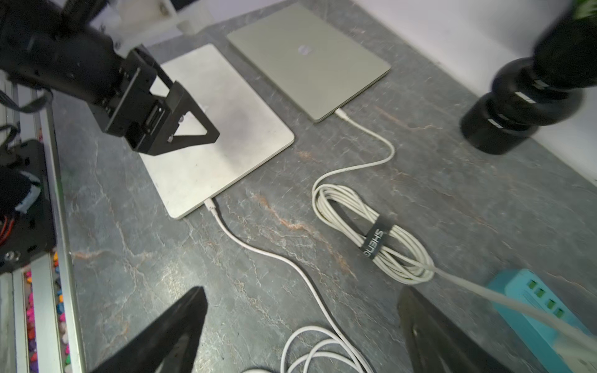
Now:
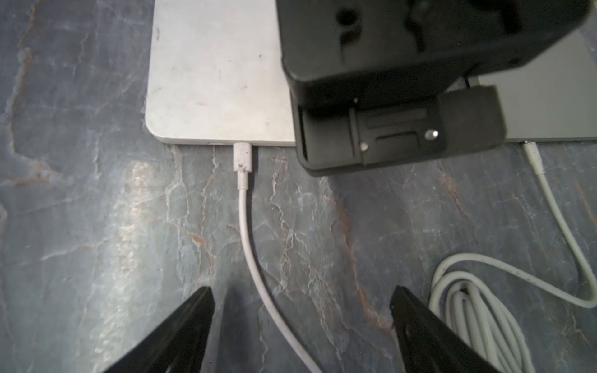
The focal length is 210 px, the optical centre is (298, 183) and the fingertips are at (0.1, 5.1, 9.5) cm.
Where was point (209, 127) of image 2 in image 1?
[191, 202]
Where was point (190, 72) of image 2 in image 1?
[175, 189]
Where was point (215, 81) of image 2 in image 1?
[186, 185]
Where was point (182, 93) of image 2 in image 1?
[176, 197]
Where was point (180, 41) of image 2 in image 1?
[166, 181]
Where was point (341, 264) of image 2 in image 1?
[269, 216]
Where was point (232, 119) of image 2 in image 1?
[198, 194]
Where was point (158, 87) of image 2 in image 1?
[167, 202]
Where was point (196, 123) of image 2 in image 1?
[186, 204]
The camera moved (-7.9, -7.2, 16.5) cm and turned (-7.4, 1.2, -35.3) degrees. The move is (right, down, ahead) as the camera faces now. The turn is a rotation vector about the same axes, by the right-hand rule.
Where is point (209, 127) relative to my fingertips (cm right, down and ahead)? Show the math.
In image 1: (191, 202)
Lens distortion: small, but non-square pixels can throw off triangulation
Estimated depth ~ 12.0 cm
Right of the camera ~ -5.1 cm
Down from the camera ~ -3.0 cm
Offset = (right, down, depth) - fingertips = (-5.1, -3.0, 12.0) - (0.1, 5.1, 9.5) = (-5.2, -8.1, 2.5) cm
Would closing now pinch that exact spot? no
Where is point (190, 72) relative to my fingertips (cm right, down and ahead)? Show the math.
In image 1: (175, 189)
Lens distortion: small, but non-square pixels can throw off triangulation
Estimated depth ~ 12.5 cm
Right of the camera ~ -6.5 cm
Down from the camera ~ -6.2 cm
Offset = (right, down, depth) - fingertips = (-6.5, -6.2, 12.5) - (0.1, 5.1, 9.5) = (-6.6, -11.3, 3.0) cm
Would closing now pinch that exact spot? no
